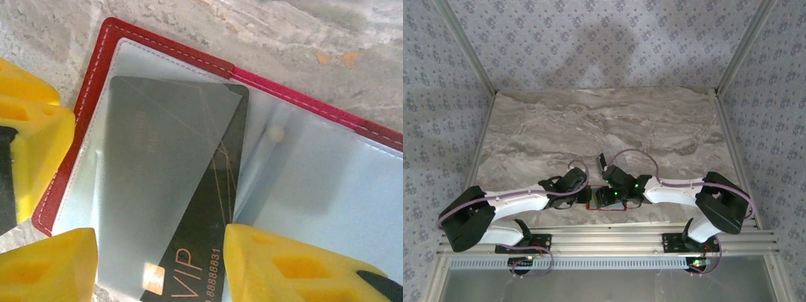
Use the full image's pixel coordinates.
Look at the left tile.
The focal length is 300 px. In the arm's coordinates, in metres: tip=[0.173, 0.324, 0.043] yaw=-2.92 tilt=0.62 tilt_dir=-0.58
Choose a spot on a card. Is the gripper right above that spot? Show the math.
Card: pixel (199, 250)
Where the gripper would land: (190, 217)
Gap right in the image ≈ 0.003 m
Gap up in the image ≈ -0.013 m
Image right, in the arm's axes = (cos(yaw), sin(yaw)) = (cos(-2.92), sin(-2.92)) = (-0.976, -0.220)
Image up, in the arm's axes = (-sin(yaw), cos(yaw)) = (0.220, -0.976)
Move = gap right * image right + gap up * image up = 0.003 * (-0.976, -0.220) + (-0.013) * (0.220, -0.976) = (-0.006, 0.012) m
Goal = tip + move = (0.173, 0.324) + (-0.006, 0.012) = (0.167, 0.336) m
Length of the move = sqrt((-0.006)^2 + 0.012^2) = 0.013 m
Lined up (within 0.02 m)? 0.013 < 0.02, so yes
